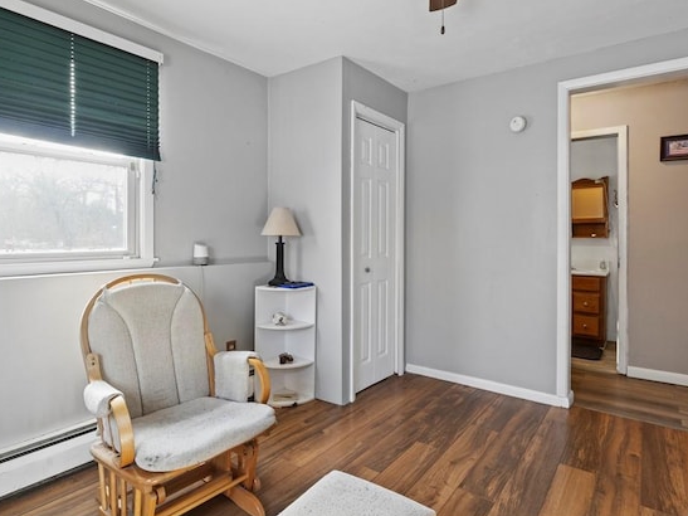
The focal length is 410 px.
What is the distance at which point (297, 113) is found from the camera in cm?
316

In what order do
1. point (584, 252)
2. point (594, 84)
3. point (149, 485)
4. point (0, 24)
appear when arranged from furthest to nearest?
point (584, 252), point (594, 84), point (0, 24), point (149, 485)

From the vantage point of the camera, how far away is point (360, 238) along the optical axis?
10.4 ft

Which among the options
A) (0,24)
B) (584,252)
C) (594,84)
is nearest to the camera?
(0,24)

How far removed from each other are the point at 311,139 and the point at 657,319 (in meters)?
3.29

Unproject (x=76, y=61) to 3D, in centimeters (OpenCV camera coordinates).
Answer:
(-142, -104, 216)

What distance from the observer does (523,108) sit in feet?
10.2

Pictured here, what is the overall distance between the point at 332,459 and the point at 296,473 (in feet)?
0.75

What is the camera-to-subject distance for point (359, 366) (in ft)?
10.6

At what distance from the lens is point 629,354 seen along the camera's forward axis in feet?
11.9

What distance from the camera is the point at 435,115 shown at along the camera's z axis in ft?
11.6

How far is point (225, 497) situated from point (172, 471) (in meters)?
0.54

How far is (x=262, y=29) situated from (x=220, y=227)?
52.3 inches

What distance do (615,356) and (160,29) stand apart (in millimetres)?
4956

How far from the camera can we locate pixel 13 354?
193 centimetres

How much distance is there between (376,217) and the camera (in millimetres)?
3366

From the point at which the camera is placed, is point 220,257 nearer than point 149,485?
No

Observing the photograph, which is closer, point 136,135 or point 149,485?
point 149,485

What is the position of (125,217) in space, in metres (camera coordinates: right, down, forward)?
(-1.33, -0.25, 2.48)

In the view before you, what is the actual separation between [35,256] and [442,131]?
3.01 m

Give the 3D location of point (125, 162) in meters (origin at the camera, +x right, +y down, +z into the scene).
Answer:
(-1.32, -0.57, 2.46)

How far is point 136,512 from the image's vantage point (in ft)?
5.03

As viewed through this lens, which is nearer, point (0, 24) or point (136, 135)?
point (0, 24)
